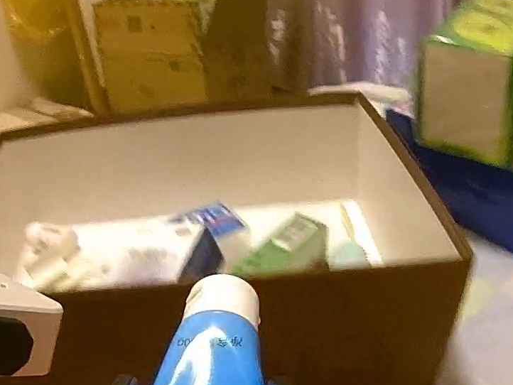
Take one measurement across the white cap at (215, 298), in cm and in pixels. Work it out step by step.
True span ≈ 2.3 cm
Endpoints: (188, 295), (259, 303)
Span in the image = sqrt((259 - 188)^2 + (303 - 295)^2) = 71 px
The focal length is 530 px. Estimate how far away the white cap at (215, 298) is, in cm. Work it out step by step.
Distance from the camera = focal length * true span / span in the image = 530 * 2.3 / 71 = 17.2 cm
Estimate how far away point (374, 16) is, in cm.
150.8
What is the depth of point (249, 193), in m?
0.515
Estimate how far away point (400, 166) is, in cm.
36.9
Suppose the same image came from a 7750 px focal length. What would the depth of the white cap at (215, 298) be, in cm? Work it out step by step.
Distance from the camera = focal length * true span / span in the image = 7750 * 2.3 / 71 = 251.1 cm
